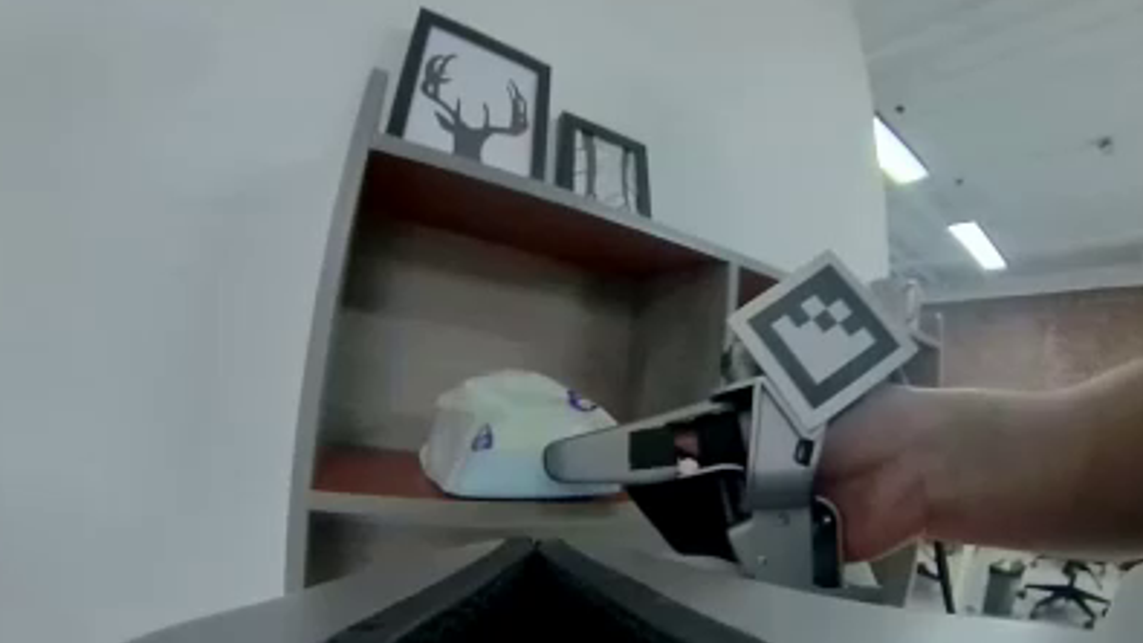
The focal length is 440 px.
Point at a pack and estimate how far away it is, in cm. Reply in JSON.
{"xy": [507, 438], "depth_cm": 27.1}
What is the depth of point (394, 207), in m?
0.34
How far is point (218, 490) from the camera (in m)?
0.30
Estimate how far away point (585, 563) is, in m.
0.10
